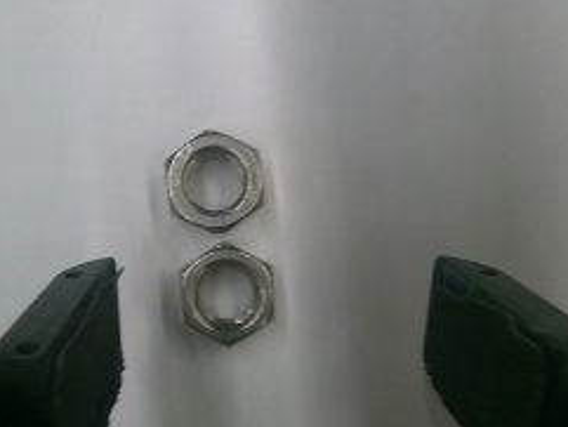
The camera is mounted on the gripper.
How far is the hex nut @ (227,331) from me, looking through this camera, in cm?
12.0 centimetres
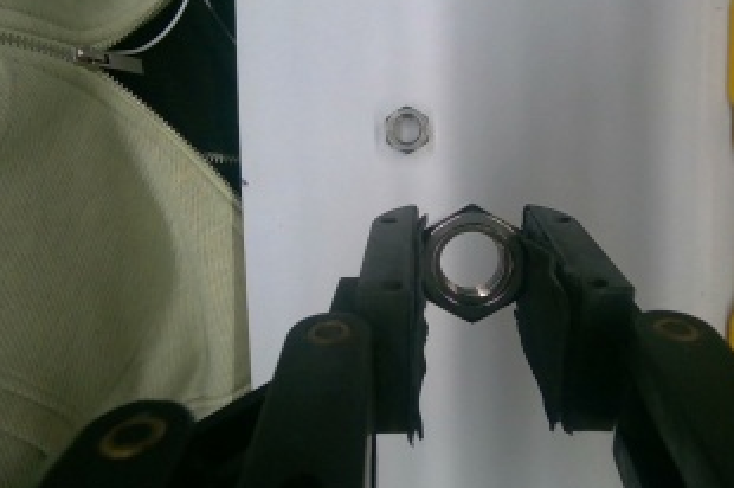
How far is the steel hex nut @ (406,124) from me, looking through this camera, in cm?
26.2 centimetres
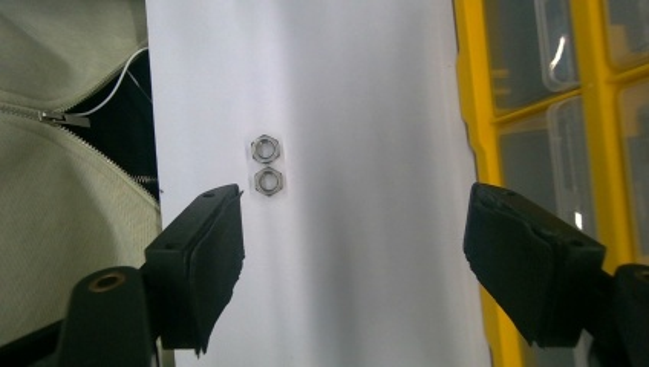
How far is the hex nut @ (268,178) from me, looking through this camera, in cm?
26.6 centimetres
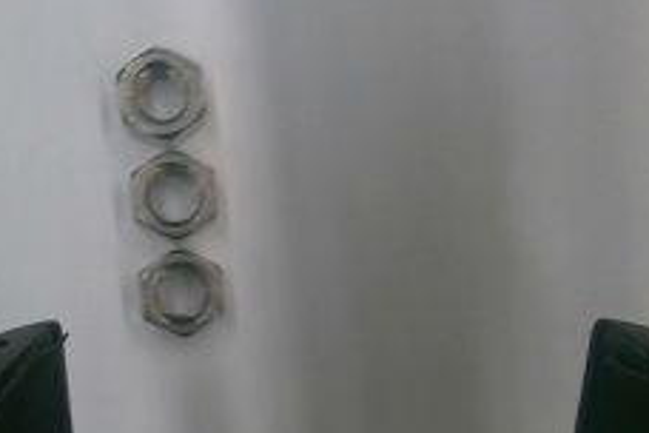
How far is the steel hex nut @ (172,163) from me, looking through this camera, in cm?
16.2 centimetres
